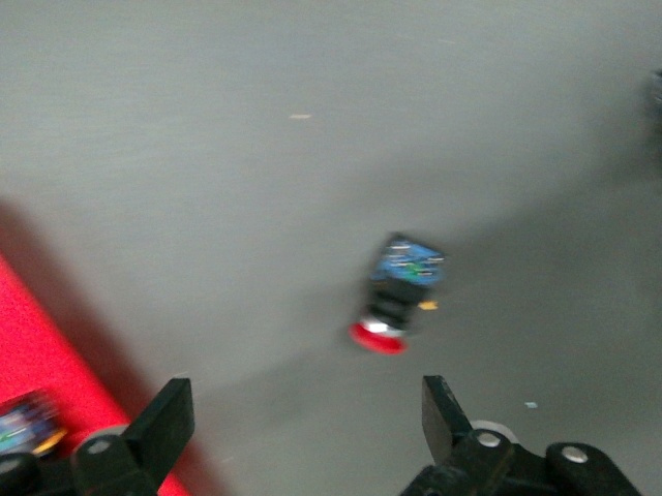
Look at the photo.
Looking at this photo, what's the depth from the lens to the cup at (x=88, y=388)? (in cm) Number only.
not in the image
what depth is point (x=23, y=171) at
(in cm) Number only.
26.3
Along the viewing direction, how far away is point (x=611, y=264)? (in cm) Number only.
29.9
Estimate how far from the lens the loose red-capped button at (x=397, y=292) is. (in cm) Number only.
26.6
